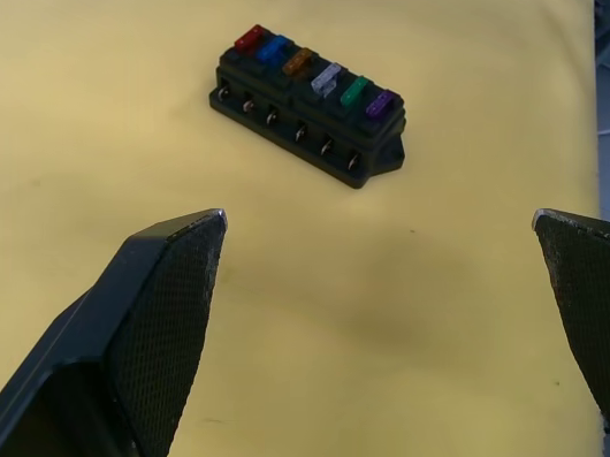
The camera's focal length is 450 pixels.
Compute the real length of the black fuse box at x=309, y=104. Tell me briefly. The estimate for the length of the black fuse box at x=309, y=104 is 10.2 cm.
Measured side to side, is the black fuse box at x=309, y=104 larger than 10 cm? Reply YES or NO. NO
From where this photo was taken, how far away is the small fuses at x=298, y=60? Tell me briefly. From the viewpoint of this photo, the small fuses at x=298, y=60 is 21.9 cm away.
